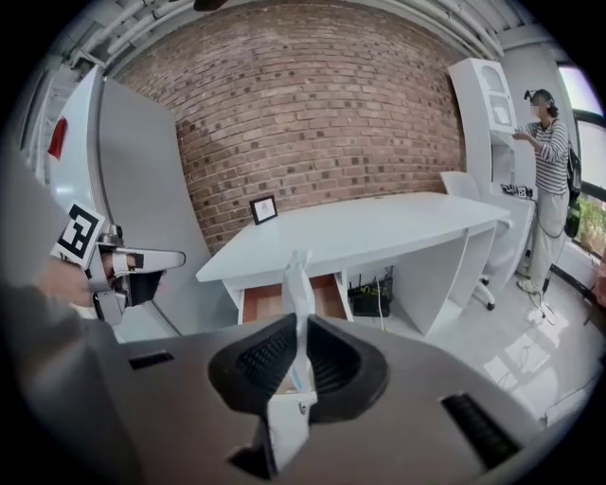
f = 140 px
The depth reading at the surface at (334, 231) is 41.3 cm.
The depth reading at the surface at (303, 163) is 74.1 cm.
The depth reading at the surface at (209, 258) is 77.9 cm.
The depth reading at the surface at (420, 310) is 67.2 cm.
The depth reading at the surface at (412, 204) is 58.1 cm.
